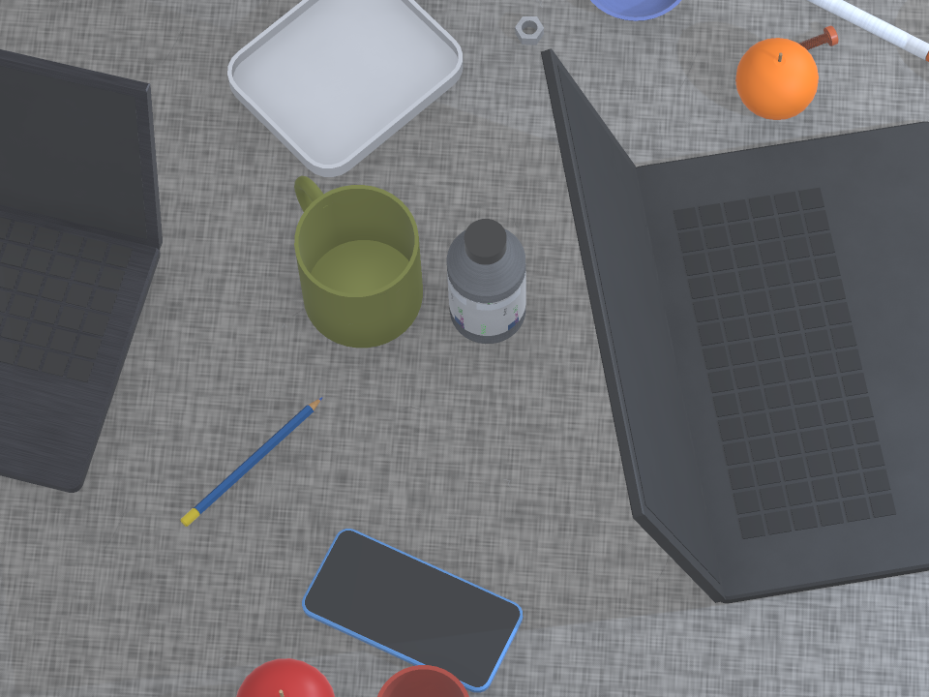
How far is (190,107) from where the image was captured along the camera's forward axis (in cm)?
238.4

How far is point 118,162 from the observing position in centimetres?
224.9

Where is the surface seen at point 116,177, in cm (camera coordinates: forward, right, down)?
(226.5, -25.2, -12.4)

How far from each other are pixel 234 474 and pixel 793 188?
0.47m

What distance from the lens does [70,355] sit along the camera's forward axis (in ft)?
7.52

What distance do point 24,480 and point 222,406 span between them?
0.15m

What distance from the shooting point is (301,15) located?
241.0 cm

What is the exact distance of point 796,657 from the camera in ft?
7.22

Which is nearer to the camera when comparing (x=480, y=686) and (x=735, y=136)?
(x=480, y=686)

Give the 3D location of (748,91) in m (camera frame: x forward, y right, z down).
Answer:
(2.333, 0.212, -0.192)

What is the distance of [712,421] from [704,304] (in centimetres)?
9.2

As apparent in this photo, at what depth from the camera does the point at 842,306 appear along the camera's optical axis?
2292 millimetres

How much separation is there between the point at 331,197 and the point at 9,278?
255mm

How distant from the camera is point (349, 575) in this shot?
7.293 feet

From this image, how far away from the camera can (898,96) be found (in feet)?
7.79
